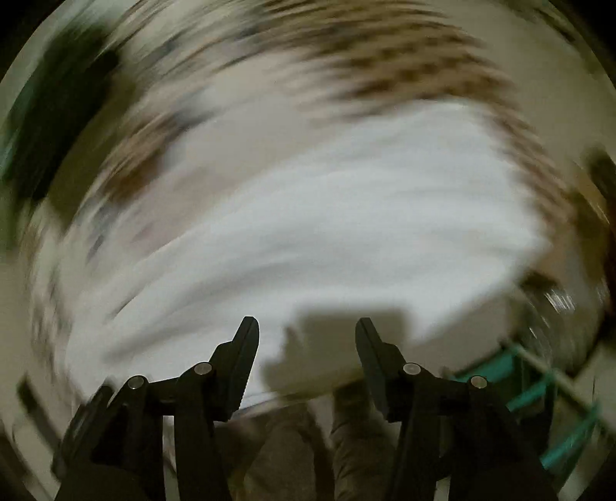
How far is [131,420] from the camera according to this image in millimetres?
44

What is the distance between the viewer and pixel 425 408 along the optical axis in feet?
0.173

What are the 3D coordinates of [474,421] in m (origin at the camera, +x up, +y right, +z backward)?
(-0.047, 0.050, -0.045)

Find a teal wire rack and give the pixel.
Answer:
[546,405]

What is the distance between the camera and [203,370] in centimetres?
7.1

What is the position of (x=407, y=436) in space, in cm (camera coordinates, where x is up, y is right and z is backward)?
(-4.6, 2.6, -4.5)

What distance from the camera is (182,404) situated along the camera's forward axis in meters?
0.054

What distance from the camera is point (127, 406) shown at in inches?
1.89

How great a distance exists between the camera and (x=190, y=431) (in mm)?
45

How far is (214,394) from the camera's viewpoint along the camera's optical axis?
66 millimetres

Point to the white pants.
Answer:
[326, 231]

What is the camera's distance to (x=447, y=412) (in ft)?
0.191
